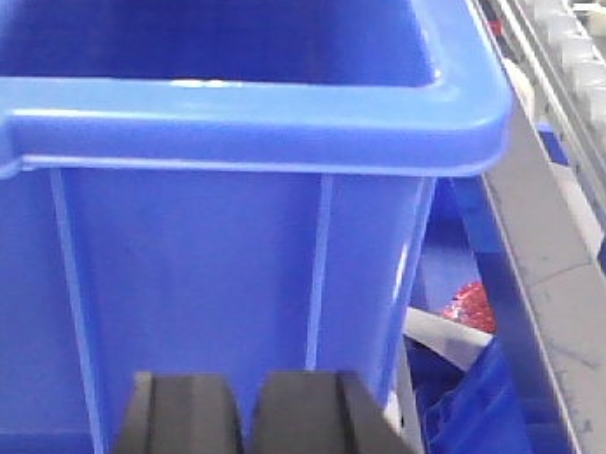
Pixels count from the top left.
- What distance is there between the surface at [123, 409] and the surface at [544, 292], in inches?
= 6.8
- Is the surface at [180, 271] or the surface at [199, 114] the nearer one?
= surface at [199, 114]
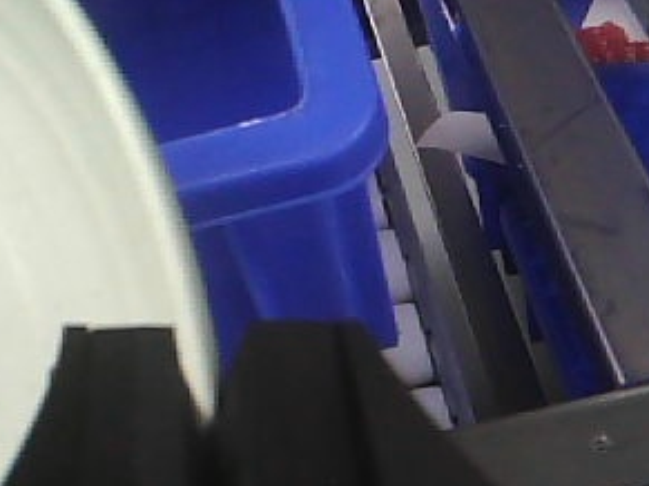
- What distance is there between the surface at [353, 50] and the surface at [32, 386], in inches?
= 5.2
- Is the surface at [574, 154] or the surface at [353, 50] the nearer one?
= surface at [353, 50]
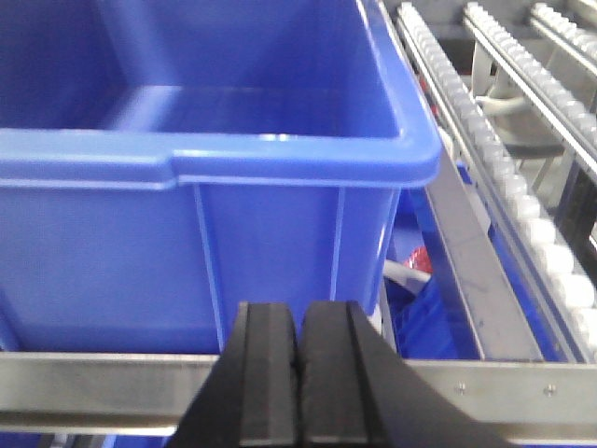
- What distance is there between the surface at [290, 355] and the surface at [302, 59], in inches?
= 21.8
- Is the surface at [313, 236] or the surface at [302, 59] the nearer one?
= surface at [313, 236]
